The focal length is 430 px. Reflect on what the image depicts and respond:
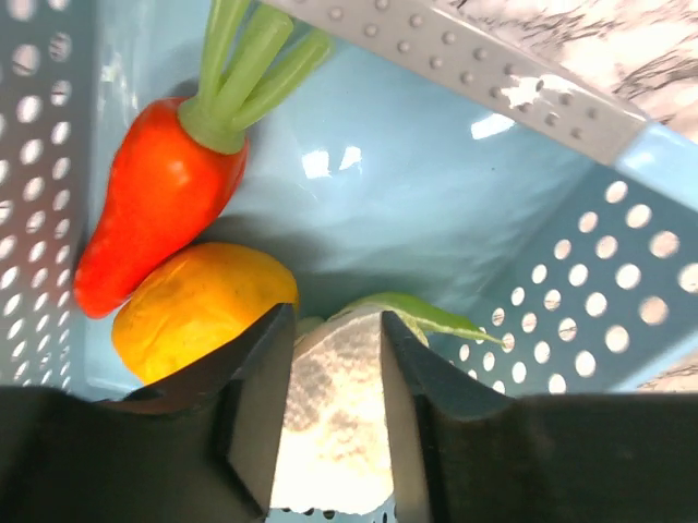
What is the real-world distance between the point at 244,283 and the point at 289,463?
0.249ft

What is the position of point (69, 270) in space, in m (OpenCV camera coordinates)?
(-0.129, 0.002, 0.193)

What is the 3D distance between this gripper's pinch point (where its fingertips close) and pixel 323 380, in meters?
0.035

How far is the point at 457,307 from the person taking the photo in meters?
0.230

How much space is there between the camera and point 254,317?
0.549ft

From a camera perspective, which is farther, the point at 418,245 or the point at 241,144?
the point at 418,245

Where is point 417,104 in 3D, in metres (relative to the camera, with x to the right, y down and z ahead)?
(0.025, -0.061, 0.160)

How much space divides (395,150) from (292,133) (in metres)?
0.042

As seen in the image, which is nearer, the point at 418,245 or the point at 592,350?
the point at 592,350

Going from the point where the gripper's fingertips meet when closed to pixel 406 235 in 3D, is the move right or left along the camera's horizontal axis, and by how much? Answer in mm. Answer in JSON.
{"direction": "right", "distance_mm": 32}

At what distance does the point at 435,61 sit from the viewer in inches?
4.01

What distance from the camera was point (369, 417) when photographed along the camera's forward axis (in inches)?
6.97

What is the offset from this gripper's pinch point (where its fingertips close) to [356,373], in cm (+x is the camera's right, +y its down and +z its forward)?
(0.8, 2.4, 2.4)

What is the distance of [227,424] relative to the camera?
0.243 ft

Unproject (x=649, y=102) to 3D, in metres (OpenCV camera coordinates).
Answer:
(0.113, -0.062, 0.160)

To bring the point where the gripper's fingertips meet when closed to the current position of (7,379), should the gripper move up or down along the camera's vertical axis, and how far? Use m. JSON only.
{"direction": "down", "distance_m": 0.028}

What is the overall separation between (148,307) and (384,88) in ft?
0.414

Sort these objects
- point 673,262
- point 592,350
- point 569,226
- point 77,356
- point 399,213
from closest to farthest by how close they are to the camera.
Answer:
point 673,262 < point 592,350 < point 569,226 < point 399,213 < point 77,356

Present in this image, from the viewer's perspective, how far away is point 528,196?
0.185m

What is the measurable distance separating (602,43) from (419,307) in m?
0.121

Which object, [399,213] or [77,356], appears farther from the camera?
[77,356]

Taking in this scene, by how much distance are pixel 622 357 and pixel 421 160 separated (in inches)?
4.00

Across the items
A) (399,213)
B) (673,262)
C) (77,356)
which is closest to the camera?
(673,262)

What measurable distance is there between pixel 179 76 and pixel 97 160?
54 mm

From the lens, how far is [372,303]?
0.622 ft

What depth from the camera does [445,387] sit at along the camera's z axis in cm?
8.0

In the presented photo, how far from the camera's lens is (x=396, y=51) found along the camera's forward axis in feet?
0.329
